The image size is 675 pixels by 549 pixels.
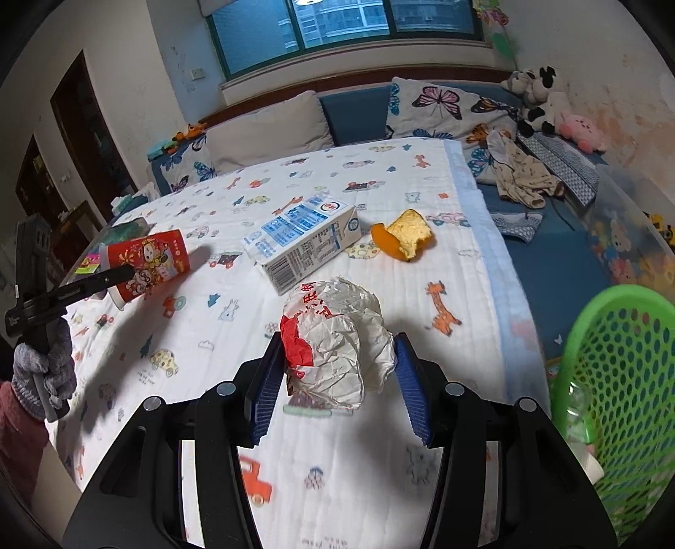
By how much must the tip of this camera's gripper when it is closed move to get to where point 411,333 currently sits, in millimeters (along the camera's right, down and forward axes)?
(53, 9, 56)

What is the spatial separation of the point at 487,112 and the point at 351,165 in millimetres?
881

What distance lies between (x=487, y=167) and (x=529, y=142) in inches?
12.31

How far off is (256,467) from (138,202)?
1861mm

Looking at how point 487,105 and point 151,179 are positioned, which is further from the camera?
point 151,179

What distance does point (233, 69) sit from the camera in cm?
152.4

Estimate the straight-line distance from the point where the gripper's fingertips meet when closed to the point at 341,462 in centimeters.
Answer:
8.2

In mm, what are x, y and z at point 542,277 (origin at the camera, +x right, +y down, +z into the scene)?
(508, 12, 506)

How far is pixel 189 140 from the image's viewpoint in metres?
1.210

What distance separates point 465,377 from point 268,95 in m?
1.653

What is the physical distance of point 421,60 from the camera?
1.270 meters

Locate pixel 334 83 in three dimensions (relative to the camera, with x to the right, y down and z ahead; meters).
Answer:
(-0.026, -1.058, 1.179)

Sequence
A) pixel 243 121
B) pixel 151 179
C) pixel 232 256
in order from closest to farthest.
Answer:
pixel 232 256, pixel 243 121, pixel 151 179

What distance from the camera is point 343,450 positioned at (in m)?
0.136

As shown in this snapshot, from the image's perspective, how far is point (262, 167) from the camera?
527 millimetres

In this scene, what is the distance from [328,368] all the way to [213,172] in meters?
1.375

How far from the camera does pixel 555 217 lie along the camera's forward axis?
633 mm

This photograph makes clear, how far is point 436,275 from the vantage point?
21.7 centimetres

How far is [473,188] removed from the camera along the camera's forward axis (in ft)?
0.985

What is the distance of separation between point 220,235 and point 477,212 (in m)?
0.344

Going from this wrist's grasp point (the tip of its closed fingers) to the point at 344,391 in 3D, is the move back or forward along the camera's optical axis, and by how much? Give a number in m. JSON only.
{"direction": "back", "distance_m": 0.031}

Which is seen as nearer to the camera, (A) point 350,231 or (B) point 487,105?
(A) point 350,231

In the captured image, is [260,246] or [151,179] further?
[151,179]

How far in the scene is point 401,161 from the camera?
395 mm

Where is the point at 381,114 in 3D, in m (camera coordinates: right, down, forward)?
(0.188, -0.714, 1.011)

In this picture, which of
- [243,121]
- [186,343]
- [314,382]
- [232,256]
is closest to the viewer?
[314,382]

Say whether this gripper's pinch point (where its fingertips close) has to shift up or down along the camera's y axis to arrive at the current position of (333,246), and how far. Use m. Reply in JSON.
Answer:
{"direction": "up", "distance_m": 0.062}
